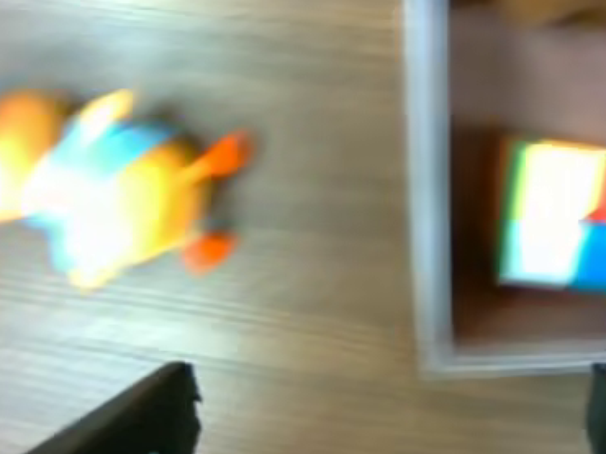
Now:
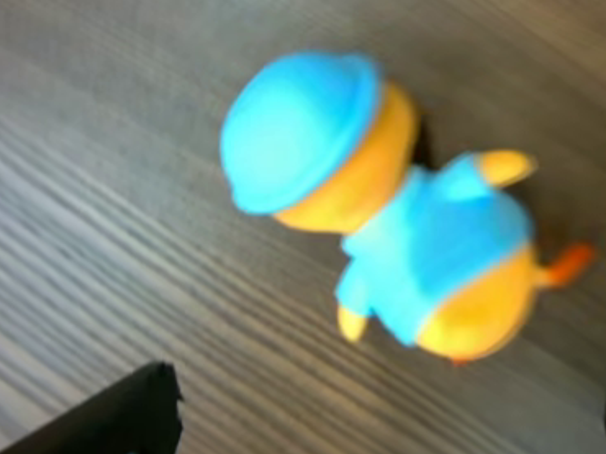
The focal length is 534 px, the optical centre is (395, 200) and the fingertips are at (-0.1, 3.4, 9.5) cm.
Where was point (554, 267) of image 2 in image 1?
[203, 159]
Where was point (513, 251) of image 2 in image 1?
[141, 154]
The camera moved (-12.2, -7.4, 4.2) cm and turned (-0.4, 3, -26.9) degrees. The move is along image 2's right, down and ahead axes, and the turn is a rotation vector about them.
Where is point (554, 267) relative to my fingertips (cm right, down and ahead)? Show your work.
In image 1: (203, 159)
Lens distortion: small
Corrected for the turn = (203, 159) rotated by (0.4, -3, 26.9) degrees = (213, 64)
Shift in x = 213 − 554 = -341 px
Pixels from centre = 213 − 395 = -182 px
Depth = (focal length × move right − pixels from centre × move ahead) ÷ shift = (534 × (-12.2) − (-182) × 4.2) ÷ (-341) = (-6514.8 − (-764.4)) ÷ (-341) = -5750.4 ÷ (-341) = 16.9 cm
Right of the camera = (x − centre x) × depth ÷ focal length = (554 − 395) × 16.9 ÷ 534 = 5.0 cm
Down from the camera = (y − centre y) × depth ÷ focal length = (267 − 200) × 16.9 ÷ 534 = 2.1 cm
Offset = (right, down, depth) − fingertips = (5.0, 2.1, 16.9) − (-0.1, 3.4, 9.5) = (5.1, -1.3, 7.4) cm
Between the fingers? no
